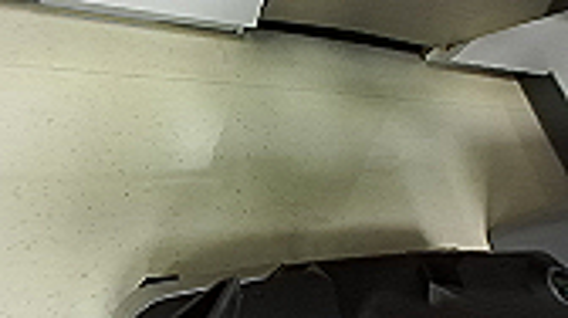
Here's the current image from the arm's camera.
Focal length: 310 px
If I'm looking through this camera, how far away is the pale speckled floor at pixel (211, 153)?
Close to 69.9 cm.
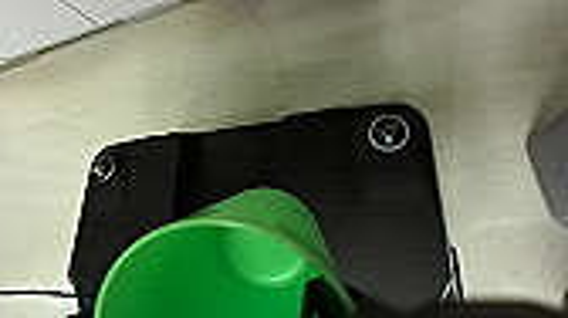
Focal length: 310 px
If I'm looking through this camera, how far away is the smaller green bowl at pixel (228, 262)?
Close to 17.8 cm.
